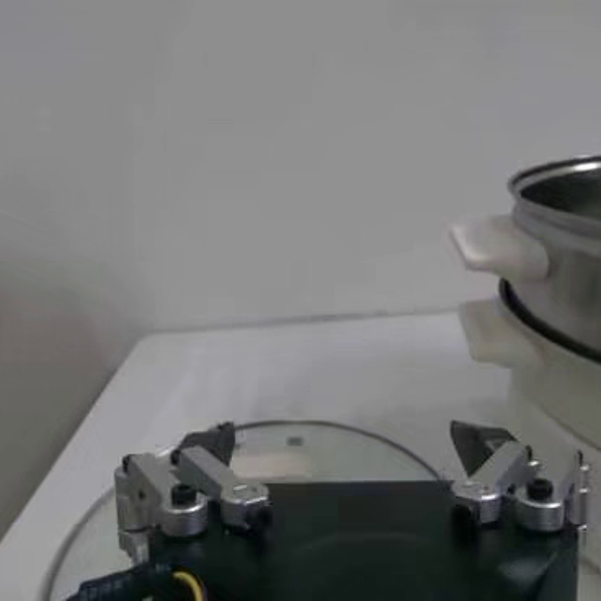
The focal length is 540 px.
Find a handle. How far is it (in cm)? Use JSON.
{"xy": [498, 249], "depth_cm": 31.2}
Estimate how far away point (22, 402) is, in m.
0.753
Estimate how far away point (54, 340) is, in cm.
71.8
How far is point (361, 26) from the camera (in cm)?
58.3
